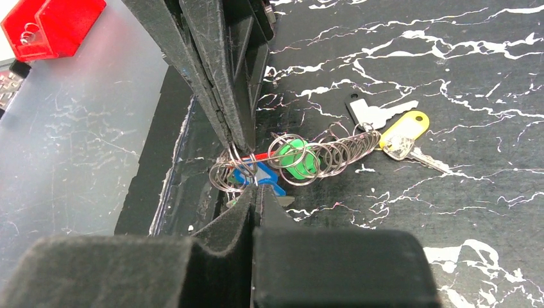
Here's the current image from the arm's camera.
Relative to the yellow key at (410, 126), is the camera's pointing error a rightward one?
no

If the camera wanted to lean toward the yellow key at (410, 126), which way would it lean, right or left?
right

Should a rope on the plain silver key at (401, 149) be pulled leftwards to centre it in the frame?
yes

